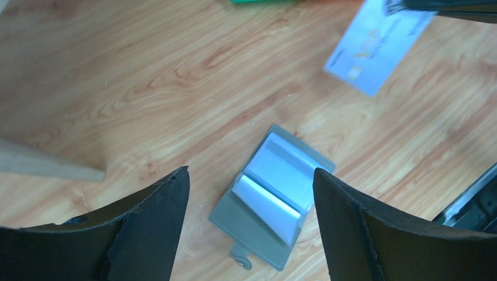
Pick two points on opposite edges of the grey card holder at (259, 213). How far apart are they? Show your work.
Real span: about 17.0 cm
Opposite edges: (234, 258), (311, 148)
Span in pixels = sqrt((311 - 234)^2 + (258 - 148)^2) = 134 px
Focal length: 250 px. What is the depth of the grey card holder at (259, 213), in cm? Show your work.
Depth = focal length * real span / span in pixels = 250 * 17.0 / 134 = 31.7 cm
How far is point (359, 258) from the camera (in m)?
0.09
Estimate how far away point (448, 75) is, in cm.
40.0
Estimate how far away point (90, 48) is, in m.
0.35
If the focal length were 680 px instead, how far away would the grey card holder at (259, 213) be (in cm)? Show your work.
Depth = focal length * real span / span in pixels = 680 * 17.0 / 134 = 86.3 cm
